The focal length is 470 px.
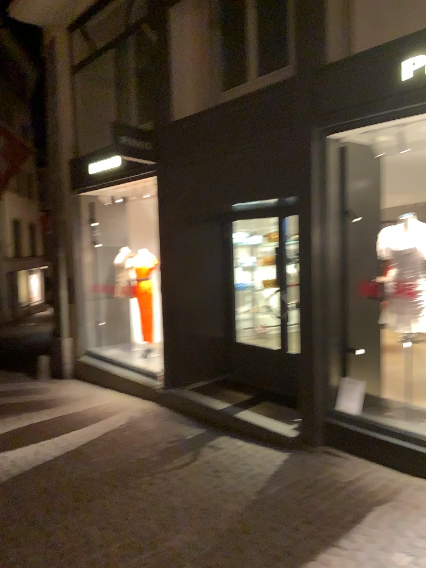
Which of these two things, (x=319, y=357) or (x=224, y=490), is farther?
(x=319, y=357)

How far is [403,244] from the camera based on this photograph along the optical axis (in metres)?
3.92

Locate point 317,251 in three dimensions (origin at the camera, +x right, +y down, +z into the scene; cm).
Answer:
(92, -24, 415)

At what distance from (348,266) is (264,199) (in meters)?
1.08

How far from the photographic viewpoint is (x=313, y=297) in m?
4.19

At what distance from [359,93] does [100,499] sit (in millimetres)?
3774

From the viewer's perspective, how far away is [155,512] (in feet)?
11.0

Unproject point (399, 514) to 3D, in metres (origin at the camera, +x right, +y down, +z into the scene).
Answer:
(1.19, 1.51, 3.01)

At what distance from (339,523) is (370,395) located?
4.96ft

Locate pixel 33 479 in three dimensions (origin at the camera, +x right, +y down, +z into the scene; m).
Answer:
(-1.52, 1.72, 4.03)

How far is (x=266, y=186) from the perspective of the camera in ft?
15.5

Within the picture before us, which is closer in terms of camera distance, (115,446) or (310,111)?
(310,111)

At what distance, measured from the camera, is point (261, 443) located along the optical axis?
14.4 ft

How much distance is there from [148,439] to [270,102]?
351 cm

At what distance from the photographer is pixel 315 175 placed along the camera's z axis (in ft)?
13.7

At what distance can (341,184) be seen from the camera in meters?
4.22

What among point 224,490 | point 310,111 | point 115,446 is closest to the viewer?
point 224,490

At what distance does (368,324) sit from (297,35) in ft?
8.76

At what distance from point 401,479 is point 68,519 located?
2436mm

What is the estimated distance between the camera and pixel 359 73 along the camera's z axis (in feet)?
12.4

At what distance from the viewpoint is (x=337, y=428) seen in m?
4.23

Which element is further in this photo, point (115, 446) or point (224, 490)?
point (115, 446)

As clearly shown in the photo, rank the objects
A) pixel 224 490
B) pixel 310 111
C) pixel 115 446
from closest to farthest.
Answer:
pixel 224 490 → pixel 310 111 → pixel 115 446
